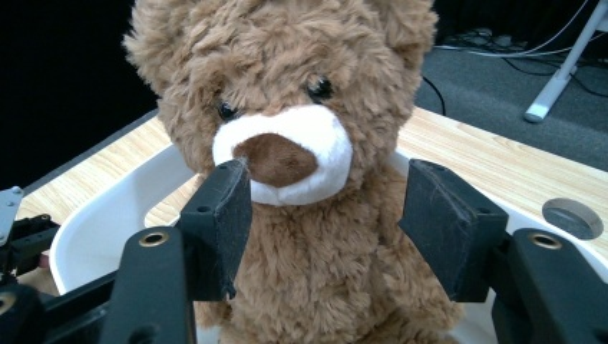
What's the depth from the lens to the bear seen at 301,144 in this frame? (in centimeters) 12.2
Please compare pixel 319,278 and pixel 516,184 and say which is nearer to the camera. pixel 319,278
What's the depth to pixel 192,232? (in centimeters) 7.2
